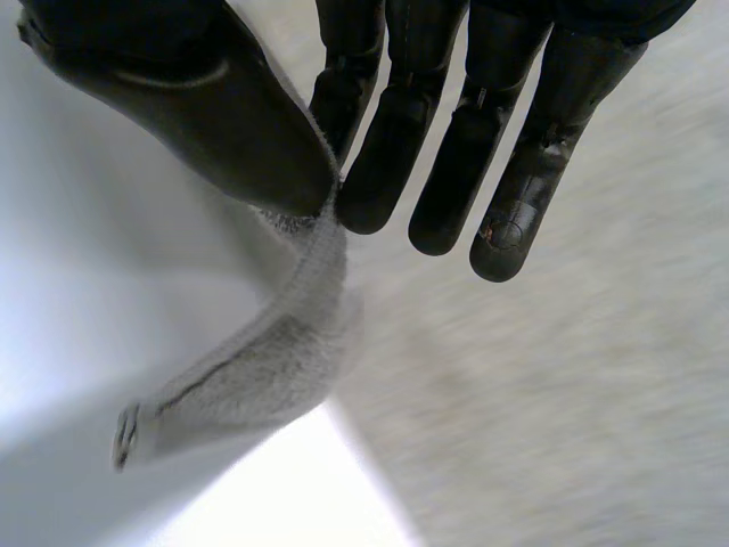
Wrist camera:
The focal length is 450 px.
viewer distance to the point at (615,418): 0.519 meters
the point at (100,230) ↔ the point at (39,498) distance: 0.265 meters
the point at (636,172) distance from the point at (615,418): 0.283 meters
